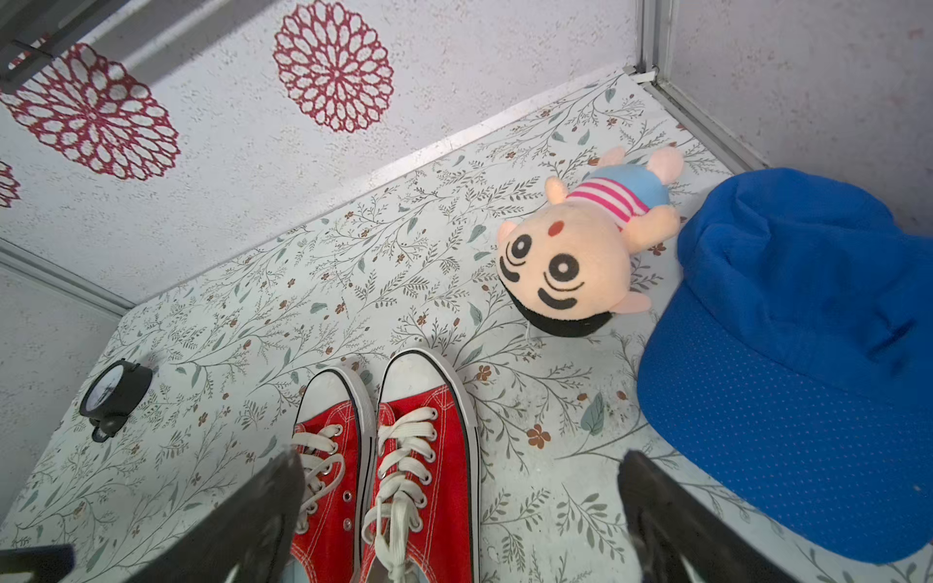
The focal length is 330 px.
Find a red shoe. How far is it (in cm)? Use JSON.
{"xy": [423, 517], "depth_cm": 22.4}
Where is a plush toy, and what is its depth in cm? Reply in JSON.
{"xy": [565, 268], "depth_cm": 25.4}
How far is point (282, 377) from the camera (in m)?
0.440
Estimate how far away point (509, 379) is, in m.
0.317
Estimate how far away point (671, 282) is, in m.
0.306
